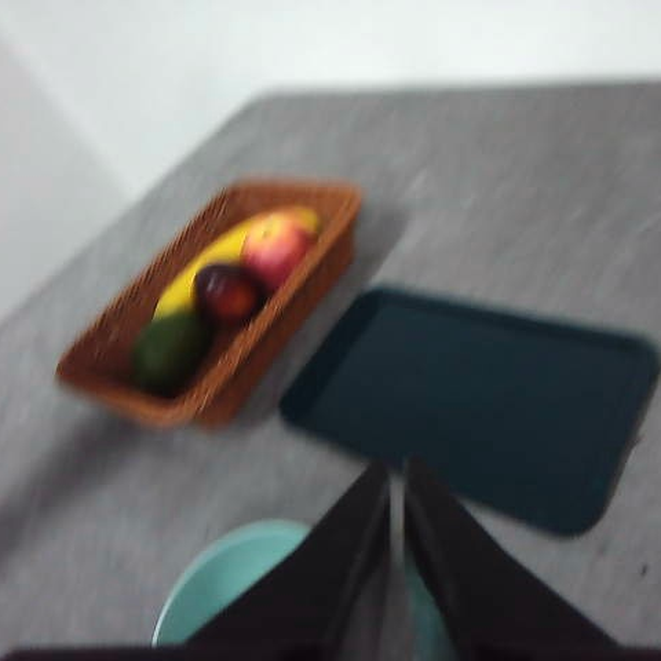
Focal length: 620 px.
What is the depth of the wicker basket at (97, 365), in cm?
54.8
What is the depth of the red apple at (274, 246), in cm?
56.3
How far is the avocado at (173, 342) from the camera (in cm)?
53.2
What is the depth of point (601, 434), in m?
0.410
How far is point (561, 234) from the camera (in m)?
0.557
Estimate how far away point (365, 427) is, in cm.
47.6
